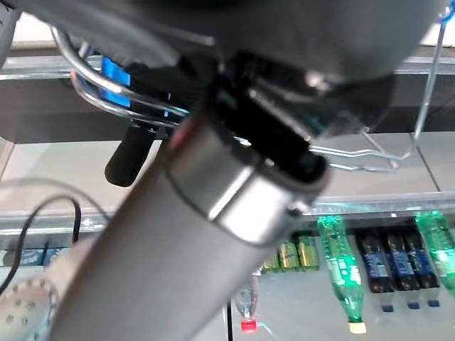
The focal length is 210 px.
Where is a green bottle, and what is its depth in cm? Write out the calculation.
Location: (288, 253)
Edge pixels: (279, 258), (298, 255)
Span in the image = sqrt((298 - 279)^2 + (258 - 255)^2) = 19 px
Physical span ≈ 5.7 cm
Depth = focal length * physical span / span in the image = 210 * 5.7 / 19 = 63.0 cm
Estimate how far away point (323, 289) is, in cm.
64.9
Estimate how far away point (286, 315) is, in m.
0.623
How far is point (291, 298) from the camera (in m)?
0.640
